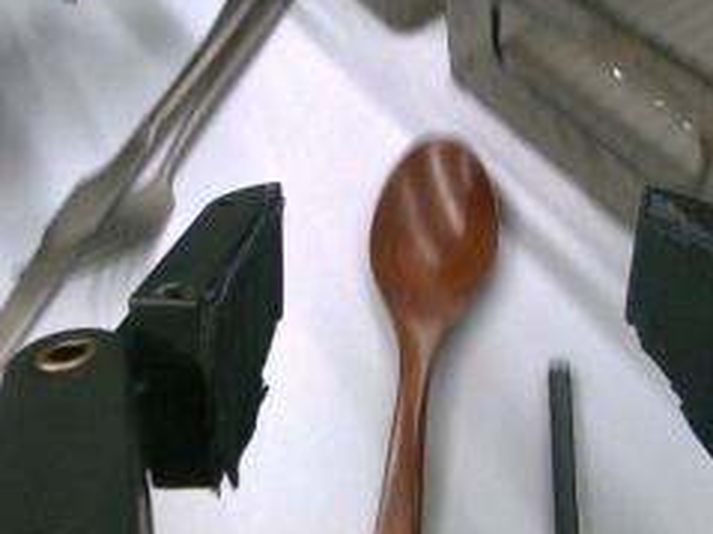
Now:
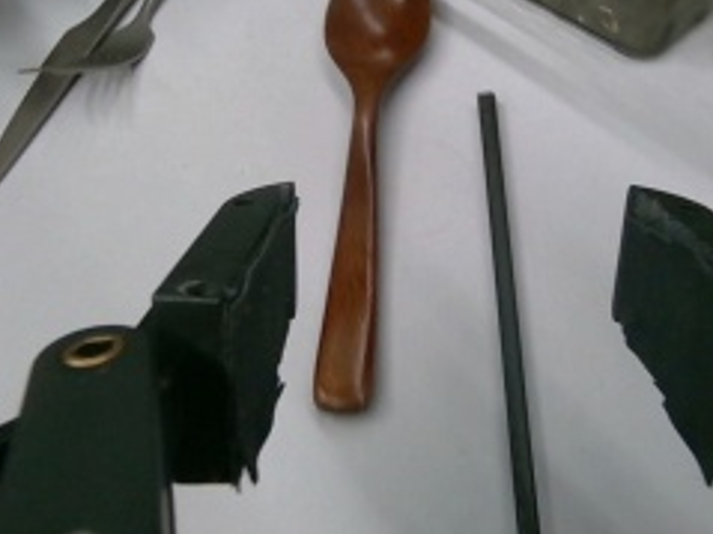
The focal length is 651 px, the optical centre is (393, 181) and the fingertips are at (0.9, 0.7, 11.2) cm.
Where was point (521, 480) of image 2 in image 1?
out of view
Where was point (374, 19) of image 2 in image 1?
[428, 245]
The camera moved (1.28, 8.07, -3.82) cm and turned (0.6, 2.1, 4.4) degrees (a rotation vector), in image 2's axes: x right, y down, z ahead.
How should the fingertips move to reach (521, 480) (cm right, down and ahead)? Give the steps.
Match in image 1: out of view, so can't triangulate
Depth ≈ 15.0 cm
Right of the camera = (x - centre x) · depth / focal length = (521 - 393) · 15.0 / 651 = 2.9 cm
Down from the camera = (y - centre y) · depth / focal length = (480 - 181) · 15.0 / 651 = 6.9 cm
From the fingertips = (right, down, depth) - fingertips = (2.9, 6.9, 15.0) - (0.9, 0.7, 11.2) = (2.0, 6.2, 3.8) cm
Between the fingers? no
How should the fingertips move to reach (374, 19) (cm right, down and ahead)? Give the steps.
Match in image 1: (428, 245)
Lens distortion: small
Without the rotation = (428, 245) rotated by (-0.6, -2.1, -4.4) degrees = (409, 250)
Shift in y = 250 - 19 = 231 px
Pixels from centre = 250 - 181 = 69 px
Depth = (focal length · move down - pixels from centre · move ahead) / shift = (651 · 8.07 - 69 · (-3.82)) / 231 = (5253.57 - (-263.58)) / 231 = 5517.15 / 231 = 23.9 cm
Right of the camera = (x - centre x) · depth / focal length = (374 - 393) · 23.9 / 651 = -0.7 cm
Down from the camera = (y - centre y) · depth / focal length = (19 - 181) · 23.9 / 651 = -5.9 cm
From the fingertips = (right, down, depth) - fingertips = (-0.7, -5.9, 23.9) - (0.9, 0.7, 11.2) = (-1.6, -6.6, 12.7) cm
Between the fingers? no
